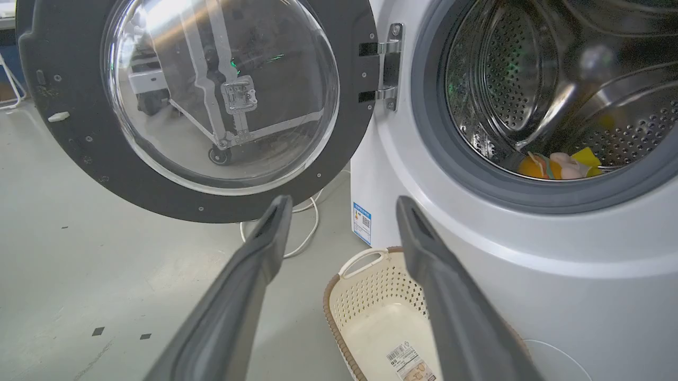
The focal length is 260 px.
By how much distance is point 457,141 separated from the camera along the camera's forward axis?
0.45 meters

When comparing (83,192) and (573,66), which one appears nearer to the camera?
(573,66)

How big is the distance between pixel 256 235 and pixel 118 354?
0.70 m

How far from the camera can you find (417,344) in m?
0.52

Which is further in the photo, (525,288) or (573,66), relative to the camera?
(573,66)

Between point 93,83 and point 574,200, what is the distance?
597 mm

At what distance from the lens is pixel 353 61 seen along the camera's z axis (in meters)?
0.40

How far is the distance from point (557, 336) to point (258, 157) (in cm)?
51.5

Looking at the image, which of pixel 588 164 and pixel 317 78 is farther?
pixel 588 164

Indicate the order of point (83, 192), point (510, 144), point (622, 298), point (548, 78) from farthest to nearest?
point (83, 192) → point (510, 144) → point (548, 78) → point (622, 298)

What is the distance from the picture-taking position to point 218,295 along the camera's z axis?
0.220 feet

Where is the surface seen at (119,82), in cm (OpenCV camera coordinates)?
(-26.3, -12.8, 30.3)

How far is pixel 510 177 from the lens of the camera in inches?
15.68

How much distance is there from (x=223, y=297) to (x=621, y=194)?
39.7 cm

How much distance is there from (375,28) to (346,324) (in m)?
0.55

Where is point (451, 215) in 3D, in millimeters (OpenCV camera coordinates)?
(204, 48, 464)

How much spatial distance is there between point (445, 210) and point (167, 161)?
0.46 m

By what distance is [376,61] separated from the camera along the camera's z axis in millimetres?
422

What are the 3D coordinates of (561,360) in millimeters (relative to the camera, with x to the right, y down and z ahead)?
(338, 261, 372)

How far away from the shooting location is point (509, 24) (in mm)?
599

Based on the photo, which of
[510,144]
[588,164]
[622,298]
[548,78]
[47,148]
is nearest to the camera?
[622,298]

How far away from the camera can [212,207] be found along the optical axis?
43.1 centimetres

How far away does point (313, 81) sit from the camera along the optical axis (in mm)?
364
